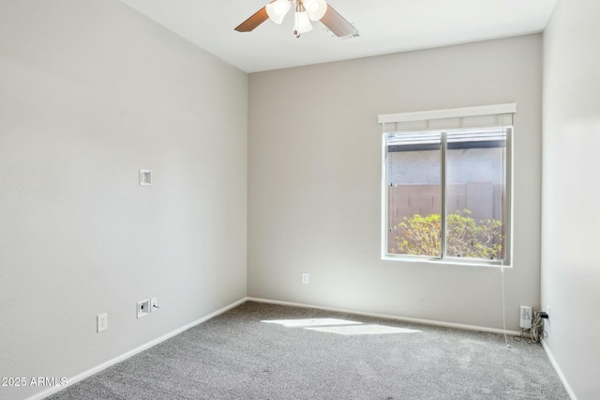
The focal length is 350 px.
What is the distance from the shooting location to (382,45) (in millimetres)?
3357

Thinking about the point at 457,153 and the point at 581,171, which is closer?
the point at 581,171

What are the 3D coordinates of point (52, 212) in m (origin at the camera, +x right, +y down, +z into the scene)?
(-1.54, 0.08, 2.18)

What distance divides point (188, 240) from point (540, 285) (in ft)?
10.4

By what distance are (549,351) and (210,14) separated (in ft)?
12.2

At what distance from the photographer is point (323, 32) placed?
3.11m

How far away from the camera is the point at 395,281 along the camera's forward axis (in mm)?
3557

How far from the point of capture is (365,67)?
12.0 ft

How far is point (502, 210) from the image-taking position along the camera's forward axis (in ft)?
10.7

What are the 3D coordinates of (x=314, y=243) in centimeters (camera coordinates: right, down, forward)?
(16, 48, 389)

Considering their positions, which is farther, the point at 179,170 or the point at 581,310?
the point at 179,170

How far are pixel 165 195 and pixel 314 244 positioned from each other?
166cm

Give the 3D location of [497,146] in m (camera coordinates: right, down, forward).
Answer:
(1.84, -0.50, 3.27)

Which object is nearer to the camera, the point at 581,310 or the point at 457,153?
the point at 581,310

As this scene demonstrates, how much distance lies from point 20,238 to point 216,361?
1513 mm

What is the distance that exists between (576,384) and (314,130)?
9.74ft

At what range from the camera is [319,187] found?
3865 millimetres

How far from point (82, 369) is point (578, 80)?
364cm

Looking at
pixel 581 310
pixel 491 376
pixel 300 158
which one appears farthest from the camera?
pixel 300 158

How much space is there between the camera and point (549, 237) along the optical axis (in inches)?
108

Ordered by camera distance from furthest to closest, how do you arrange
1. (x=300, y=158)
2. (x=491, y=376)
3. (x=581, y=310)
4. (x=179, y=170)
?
(x=300, y=158) → (x=179, y=170) → (x=491, y=376) → (x=581, y=310)

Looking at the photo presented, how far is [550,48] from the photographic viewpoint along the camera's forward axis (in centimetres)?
278

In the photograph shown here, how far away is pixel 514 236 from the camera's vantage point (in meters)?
3.14
